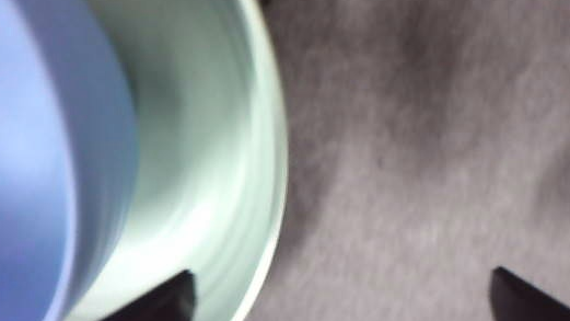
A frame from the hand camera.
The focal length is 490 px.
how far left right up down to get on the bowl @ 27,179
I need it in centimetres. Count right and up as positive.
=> -11.1, 0.5
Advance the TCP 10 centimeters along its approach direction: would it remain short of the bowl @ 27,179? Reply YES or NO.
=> NO.
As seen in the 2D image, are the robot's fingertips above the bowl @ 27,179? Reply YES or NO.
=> NO.
